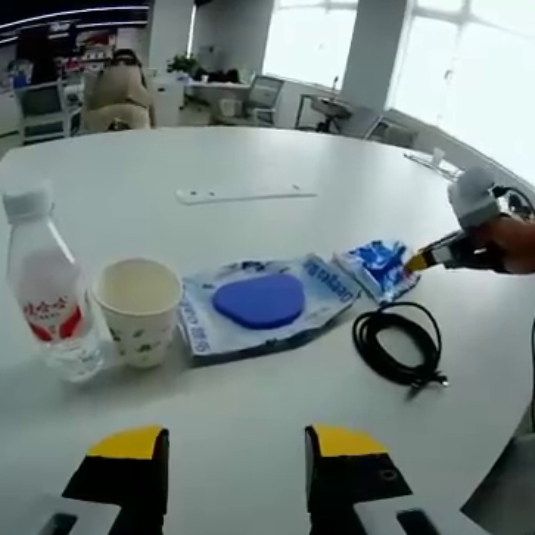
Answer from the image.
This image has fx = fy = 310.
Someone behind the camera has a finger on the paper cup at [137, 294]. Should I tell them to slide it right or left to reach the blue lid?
Right.
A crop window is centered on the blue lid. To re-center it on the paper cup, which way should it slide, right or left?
Left.
